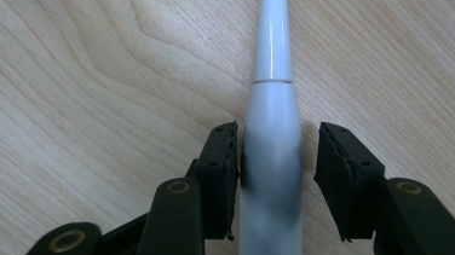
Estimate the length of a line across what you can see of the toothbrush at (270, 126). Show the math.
True span ≈ 1.8 cm
Opposite edges: (245, 126), (300, 126)
Apparent span = 300 − 245 = 55 px
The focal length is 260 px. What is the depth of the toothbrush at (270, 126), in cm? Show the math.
Depth = focal length × true span / apparent span = 260 × 1.8 / 55 = 8.5 cm
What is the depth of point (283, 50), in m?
0.084
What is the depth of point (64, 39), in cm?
11.0
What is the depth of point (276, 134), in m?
0.083
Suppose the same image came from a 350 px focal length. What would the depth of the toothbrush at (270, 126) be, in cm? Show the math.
Depth = focal length × true span / apparent span = 350 × 1.8 / 55 = 11.5 cm
